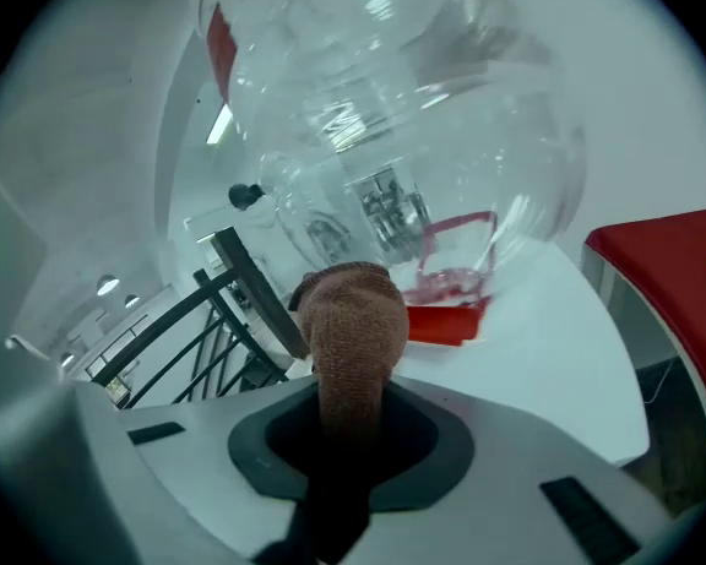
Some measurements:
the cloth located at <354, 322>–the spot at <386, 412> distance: 0.045 meters
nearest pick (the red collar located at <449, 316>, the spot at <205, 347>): The red collar located at <449, 316>
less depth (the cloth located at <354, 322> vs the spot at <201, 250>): The cloth located at <354, 322>
